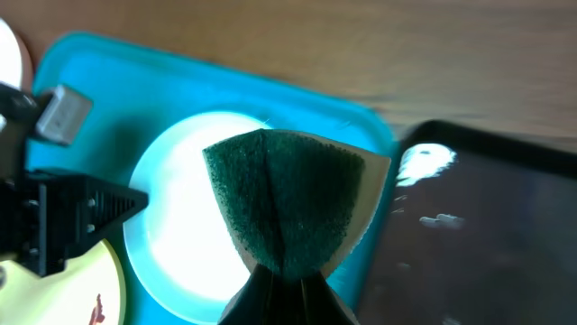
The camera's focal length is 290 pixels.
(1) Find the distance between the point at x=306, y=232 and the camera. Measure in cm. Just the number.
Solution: 8.2
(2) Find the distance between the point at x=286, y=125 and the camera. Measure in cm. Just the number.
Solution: 26.2
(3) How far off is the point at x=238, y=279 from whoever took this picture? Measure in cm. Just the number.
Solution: 25.5
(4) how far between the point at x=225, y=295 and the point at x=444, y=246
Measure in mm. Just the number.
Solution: 185
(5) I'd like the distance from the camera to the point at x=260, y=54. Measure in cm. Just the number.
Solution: 27.9
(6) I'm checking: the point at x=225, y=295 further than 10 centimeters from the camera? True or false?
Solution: true
